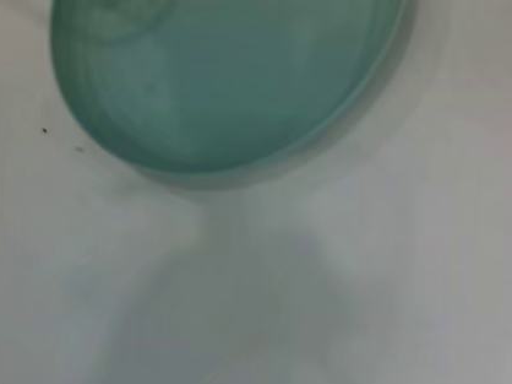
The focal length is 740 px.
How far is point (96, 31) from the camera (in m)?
0.43
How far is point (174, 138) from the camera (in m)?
0.41
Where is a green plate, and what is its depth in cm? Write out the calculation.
Position in the image: (227, 74)
Opposite edges: (61, 95), (376, 95)
Apparent span = 376 - 61 = 315 px
Physical span ≈ 16.9 cm
Distance = focal length · physical span / apparent span = 740 · 16.9 / 315 = 39.7 cm
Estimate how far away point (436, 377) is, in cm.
33.7
